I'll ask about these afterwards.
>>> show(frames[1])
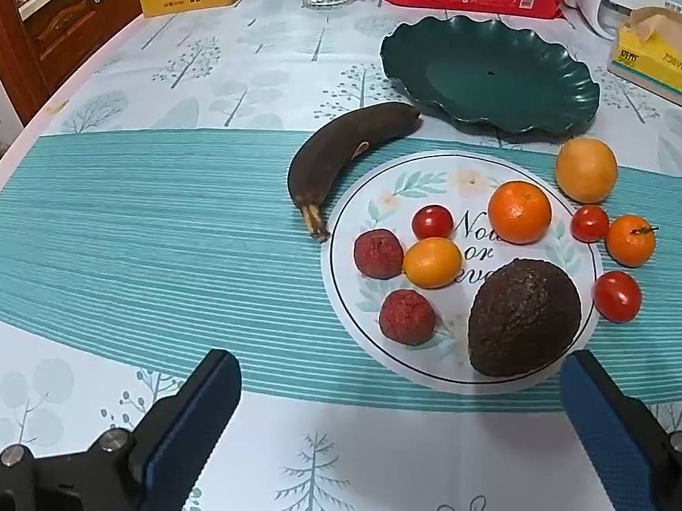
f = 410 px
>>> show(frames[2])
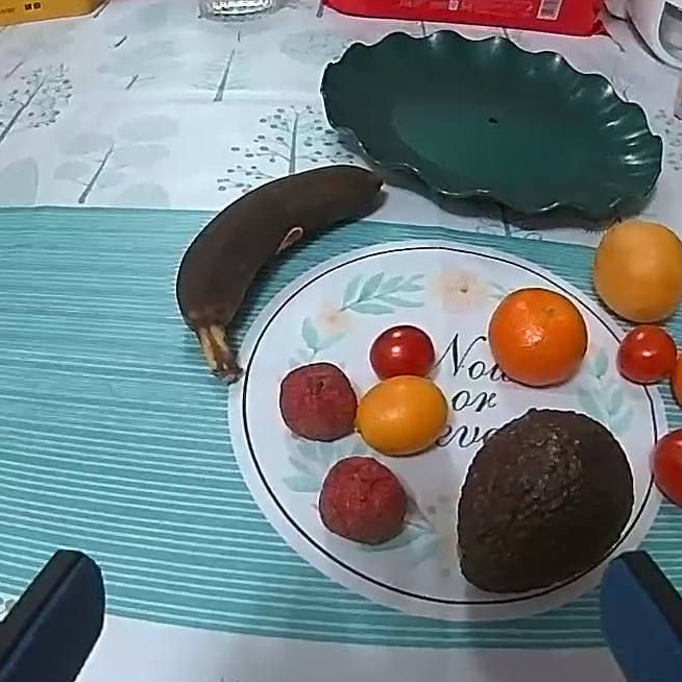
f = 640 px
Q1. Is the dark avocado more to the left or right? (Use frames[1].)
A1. Right

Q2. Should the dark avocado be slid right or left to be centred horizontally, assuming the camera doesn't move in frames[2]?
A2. Left

